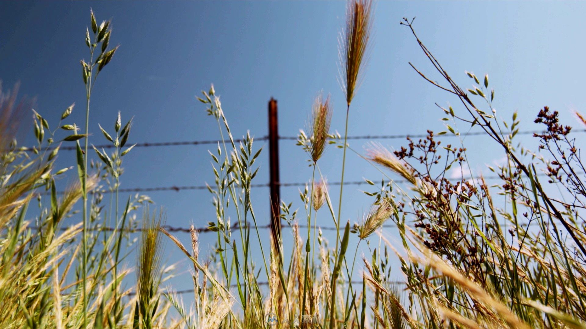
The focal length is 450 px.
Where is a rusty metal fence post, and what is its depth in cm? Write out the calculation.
Pixel: (274, 172)
Edges: (272, 97), (276, 249)
Size in the image = sqrt((276 - 272)^2 + (249 - 97)^2) = 152 px
Real size ≈ 85.0 cm
Distance = focal length * real size / size in the image = 450 * 85.0 / 152 = 251.6 cm
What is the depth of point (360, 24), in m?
0.871
